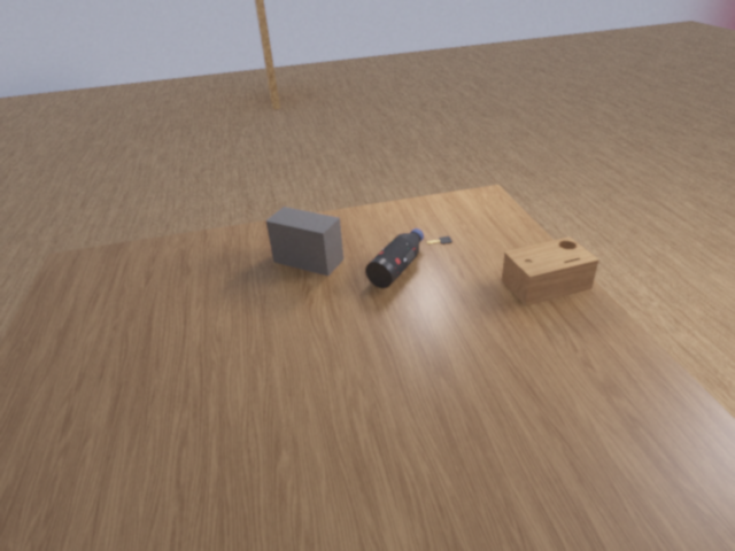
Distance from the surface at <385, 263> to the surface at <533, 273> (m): 0.263 meters
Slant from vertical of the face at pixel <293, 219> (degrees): 89 degrees
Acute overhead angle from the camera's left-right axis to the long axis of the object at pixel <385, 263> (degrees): 59 degrees
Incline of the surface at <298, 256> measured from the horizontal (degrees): 90 degrees
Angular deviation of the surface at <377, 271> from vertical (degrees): 0 degrees
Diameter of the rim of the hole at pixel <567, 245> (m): 0.033 meters
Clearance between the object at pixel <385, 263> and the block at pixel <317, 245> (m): 0.082 meters
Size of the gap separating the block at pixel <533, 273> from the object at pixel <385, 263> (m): 0.168 meters
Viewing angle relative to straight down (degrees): 55 degrees
